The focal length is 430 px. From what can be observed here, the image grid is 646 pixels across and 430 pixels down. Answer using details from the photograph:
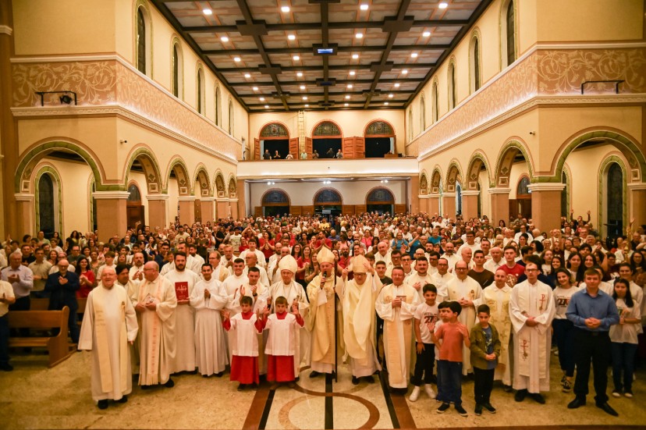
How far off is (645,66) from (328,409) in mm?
12194

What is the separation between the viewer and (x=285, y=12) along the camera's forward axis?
52.6 ft

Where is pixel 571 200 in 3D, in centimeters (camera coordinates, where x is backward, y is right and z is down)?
(-1795, 1036, -62)

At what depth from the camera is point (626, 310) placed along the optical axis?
5.52 m

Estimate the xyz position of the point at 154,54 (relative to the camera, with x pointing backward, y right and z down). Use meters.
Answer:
(-14.58, -5.69, -5.44)

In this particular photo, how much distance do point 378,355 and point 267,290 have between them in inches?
83.0

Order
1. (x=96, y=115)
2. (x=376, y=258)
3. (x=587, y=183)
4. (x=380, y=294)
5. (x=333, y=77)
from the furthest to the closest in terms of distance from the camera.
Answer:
(x=333, y=77)
(x=587, y=183)
(x=96, y=115)
(x=376, y=258)
(x=380, y=294)

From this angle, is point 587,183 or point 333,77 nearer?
point 587,183

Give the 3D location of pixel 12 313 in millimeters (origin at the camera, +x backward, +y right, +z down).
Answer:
(-6934, -5007, 1583)

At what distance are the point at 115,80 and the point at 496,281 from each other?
10946mm

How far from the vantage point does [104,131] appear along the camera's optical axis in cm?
1173

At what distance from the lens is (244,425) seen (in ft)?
16.3

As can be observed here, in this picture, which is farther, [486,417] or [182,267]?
[182,267]

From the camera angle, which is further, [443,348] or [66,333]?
[66,333]

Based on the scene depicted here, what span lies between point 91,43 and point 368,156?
21613 millimetres

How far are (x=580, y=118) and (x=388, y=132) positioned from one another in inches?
762

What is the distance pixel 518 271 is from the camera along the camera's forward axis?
21.2 ft

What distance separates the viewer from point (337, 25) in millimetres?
17000

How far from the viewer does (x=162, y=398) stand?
569cm

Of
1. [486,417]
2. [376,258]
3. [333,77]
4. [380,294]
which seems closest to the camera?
[486,417]

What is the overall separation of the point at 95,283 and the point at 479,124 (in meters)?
13.2

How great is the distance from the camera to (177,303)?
20.8 ft

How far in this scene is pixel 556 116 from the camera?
11.5 metres
